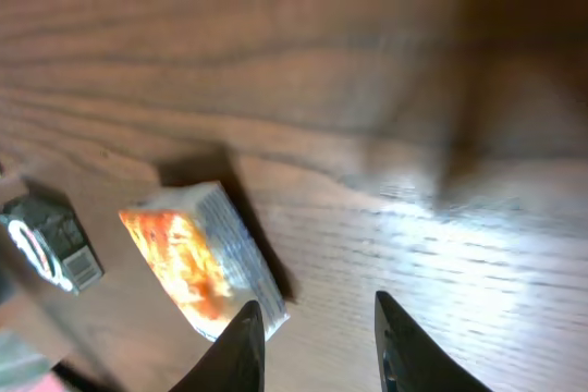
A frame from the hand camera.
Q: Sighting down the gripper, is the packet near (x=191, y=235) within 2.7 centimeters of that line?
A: No
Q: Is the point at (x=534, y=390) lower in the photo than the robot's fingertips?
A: Yes
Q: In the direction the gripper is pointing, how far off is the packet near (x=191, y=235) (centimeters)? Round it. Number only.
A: 5
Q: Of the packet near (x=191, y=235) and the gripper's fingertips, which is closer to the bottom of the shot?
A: The gripper's fingertips
